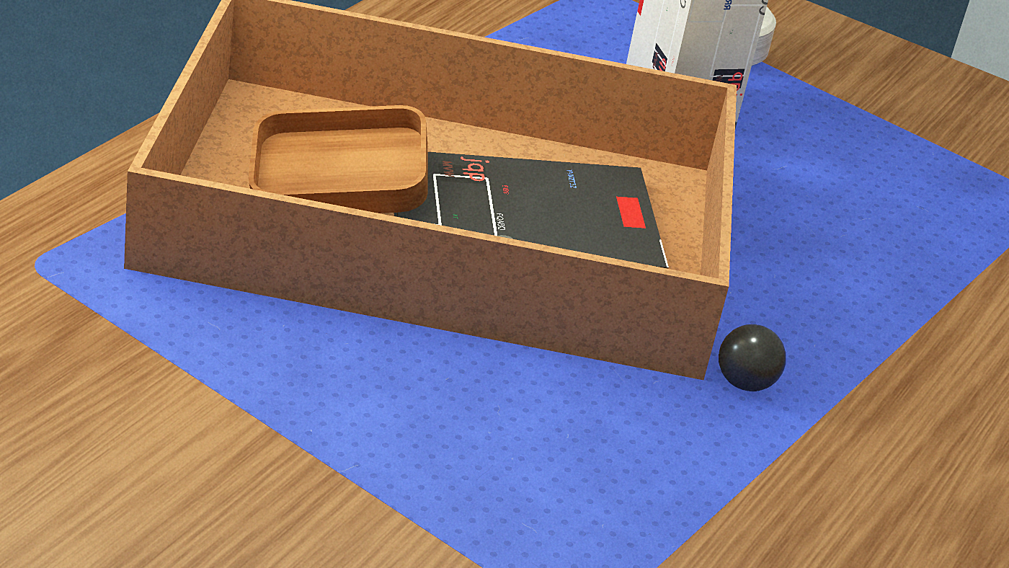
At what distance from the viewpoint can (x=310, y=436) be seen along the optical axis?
1.103 m

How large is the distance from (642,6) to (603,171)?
17.0 centimetres

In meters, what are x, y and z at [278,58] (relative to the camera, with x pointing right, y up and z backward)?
(-0.168, 0.168, -1.398)

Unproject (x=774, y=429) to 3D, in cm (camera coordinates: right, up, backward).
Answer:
(16.9, -9.1, -117.3)

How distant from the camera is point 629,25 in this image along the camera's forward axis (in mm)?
1587

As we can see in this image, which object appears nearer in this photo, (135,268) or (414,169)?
(135,268)

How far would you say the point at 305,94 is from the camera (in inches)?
55.57

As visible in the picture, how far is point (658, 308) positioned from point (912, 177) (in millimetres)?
365

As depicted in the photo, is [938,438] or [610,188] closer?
[938,438]

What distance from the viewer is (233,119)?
1.368 metres

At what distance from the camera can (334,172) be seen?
4.264ft

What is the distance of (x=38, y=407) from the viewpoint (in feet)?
3.573

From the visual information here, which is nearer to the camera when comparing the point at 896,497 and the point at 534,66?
the point at 896,497

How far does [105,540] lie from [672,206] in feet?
1.716

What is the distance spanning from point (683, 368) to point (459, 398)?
15.1 centimetres

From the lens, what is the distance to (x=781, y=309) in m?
1.281

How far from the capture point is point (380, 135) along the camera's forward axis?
4.354ft
